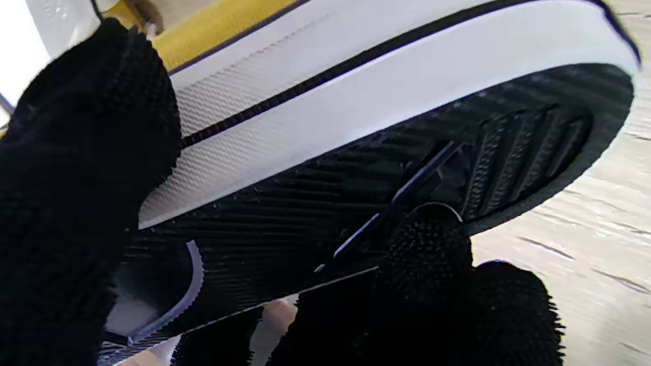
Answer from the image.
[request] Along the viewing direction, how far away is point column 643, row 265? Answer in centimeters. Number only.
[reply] 19.1
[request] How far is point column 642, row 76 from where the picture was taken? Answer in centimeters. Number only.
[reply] 14.6
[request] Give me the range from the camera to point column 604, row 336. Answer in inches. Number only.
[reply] 9.2
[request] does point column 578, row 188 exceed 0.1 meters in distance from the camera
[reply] yes
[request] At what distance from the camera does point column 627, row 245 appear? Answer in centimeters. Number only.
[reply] 18.9
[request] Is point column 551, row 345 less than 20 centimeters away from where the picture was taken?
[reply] yes
